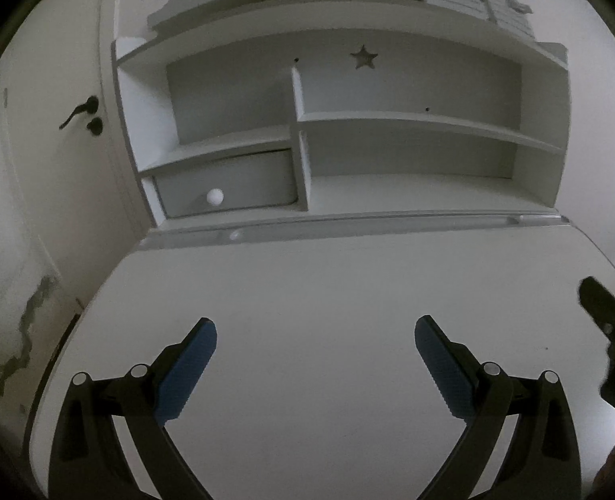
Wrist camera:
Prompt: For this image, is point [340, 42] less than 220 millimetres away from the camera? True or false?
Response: false

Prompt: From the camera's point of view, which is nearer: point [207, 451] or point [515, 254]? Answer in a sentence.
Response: Point [207, 451] is closer to the camera.

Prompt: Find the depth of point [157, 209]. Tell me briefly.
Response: Around 364 millimetres.

